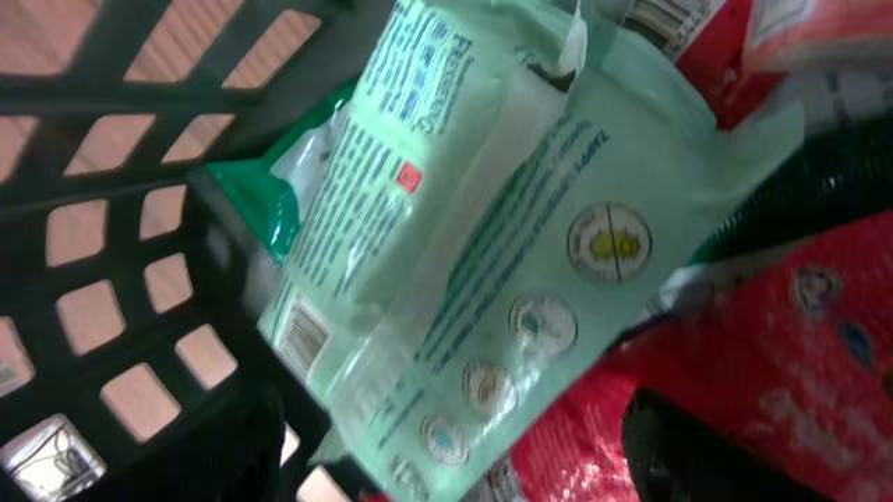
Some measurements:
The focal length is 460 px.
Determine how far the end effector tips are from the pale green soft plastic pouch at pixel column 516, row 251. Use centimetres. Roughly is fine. 4 cm
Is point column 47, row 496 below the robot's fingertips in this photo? yes
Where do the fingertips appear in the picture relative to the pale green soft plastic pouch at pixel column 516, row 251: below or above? below
